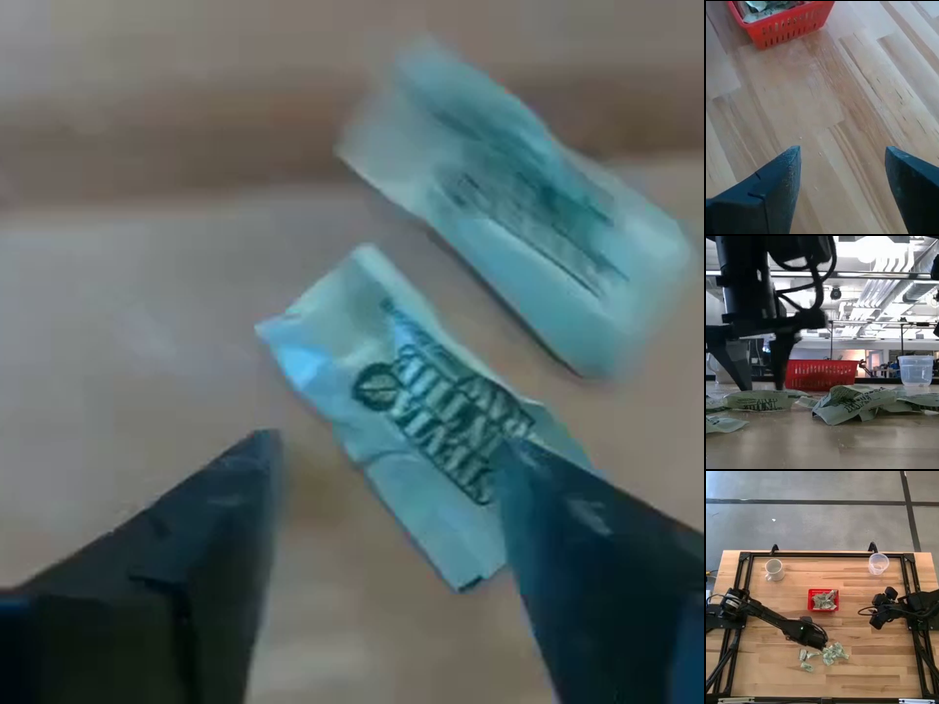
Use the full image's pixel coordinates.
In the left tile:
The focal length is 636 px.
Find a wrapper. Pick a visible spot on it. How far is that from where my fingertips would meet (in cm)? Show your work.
Where the fingertips would meet: pixel (396, 469), depth ≈ 11.0 cm
Wrapper: pixel (446, 415), depth ≈ 10.5 cm
Ahead = object depth − fingertip depth = 10.5 − 11.0 = -0.5 cm
Right of the fingertips ≈ 0.8 cm
Down from the fingertips ≈ -0.9 cm
Straight-line distance = √(ahead² + right² + down²) = √((-0.5)² + 0.8² + (-0.9)²) = 1.3 cm
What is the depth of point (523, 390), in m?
0.110
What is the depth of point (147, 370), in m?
0.102
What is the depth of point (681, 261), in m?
0.108
